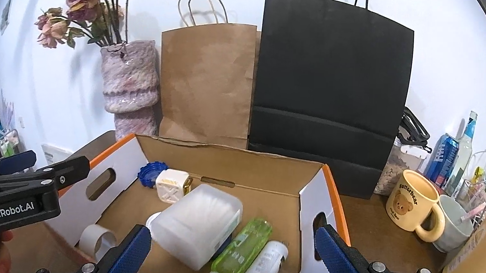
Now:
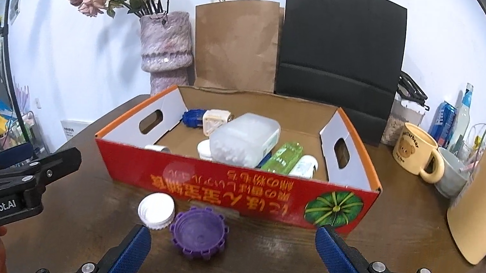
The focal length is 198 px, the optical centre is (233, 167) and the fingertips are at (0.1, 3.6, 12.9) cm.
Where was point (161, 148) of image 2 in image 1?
[101, 234]
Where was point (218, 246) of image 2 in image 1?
out of view
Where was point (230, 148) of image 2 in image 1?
[176, 241]
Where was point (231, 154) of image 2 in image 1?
[177, 247]
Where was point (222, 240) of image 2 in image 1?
out of view
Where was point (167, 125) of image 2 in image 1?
[121, 185]
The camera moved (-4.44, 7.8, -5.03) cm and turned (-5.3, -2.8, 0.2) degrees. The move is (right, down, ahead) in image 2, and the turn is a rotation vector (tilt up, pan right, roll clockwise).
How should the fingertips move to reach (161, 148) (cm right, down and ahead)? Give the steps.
Same point in image 1: (101, 234)
Lens distortion: too large to triangulate
Depth ≈ 23.0 cm
Right of the camera ≈ -8.8 cm
Down from the camera ≈ -2.3 cm
From the fingertips = (right, down, depth) − fingertips = (-8.8, -2.3, 23.0) − (0.1, 3.6, 12.9) = (-8.9, -5.9, 10.1) cm
Is that point where the fingertips would close? no
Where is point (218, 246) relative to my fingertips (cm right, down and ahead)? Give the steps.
Same point in image 1: out of view, so can't triangulate
Depth ≈ 16.0 cm
Right of the camera ≈ -1.3 cm
Down from the camera ≈ 6.8 cm
From the fingertips = (right, down, depth) − fingertips = (-1.3, 6.8, 16.0) − (0.1, 3.6, 12.9) = (-1.4, 3.2, 3.1) cm
Is that point where the fingertips would close? no
